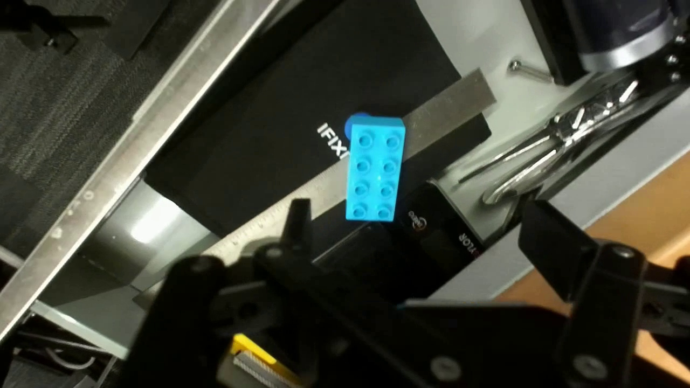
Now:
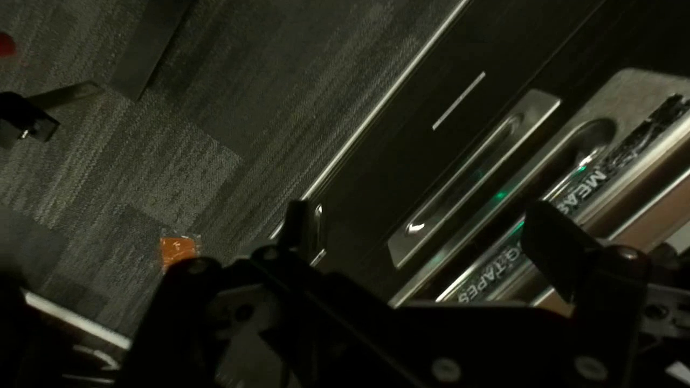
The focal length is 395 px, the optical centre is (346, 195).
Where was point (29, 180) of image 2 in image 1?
[9, 128]
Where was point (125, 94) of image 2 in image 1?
[117, 53]
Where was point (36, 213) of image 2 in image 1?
[12, 162]
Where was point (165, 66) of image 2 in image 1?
[160, 31]
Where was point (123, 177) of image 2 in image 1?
[105, 135]
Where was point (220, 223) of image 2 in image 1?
hidden
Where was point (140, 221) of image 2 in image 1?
hidden
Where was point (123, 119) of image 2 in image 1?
[112, 78]
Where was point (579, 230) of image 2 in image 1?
on the gripper
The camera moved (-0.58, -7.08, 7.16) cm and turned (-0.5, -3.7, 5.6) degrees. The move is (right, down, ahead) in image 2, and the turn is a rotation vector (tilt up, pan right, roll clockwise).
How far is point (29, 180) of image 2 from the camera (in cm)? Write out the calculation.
In image 1: (9, 128)
Lens distortion: small
With the camera's turn undone = (9, 128) rotated by (0.5, 3.7, -5.6) degrees = (46, 158)
Parallax in y = 158 − 180 = -22 px
Pixels from centre = 158 − 195 = -37 px
Depth = (focal length × move down − pixels from centre × move ahead) ÷ parallax = (395 × (-7.08) − (-37) × 7.16) ÷ (-22) = (-2796.6 − (-264.92)) ÷ (-22) = -2531.68 ÷ (-22) = 115.1 cm
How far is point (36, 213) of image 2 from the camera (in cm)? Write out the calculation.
In image 1: (12, 162)
Lens distortion: small
With the camera's turn undone = (12, 162) rotated by (0.5, 3.7, -5.6) degrees = (52, 190)
Parallax in y = 190 − 213 = -23 px
Pixels from centre = 190 − 195 = -5 px
Depth = (focal length × move down − pixels from centre × move ahead) ÷ parallax = (395 × (-7.08) − (-5) × 7.16) ÷ (-23) = (-2796.6 − (-35.8)) ÷ (-23) = -2760.8 ÷ (-23) = 120.0 cm
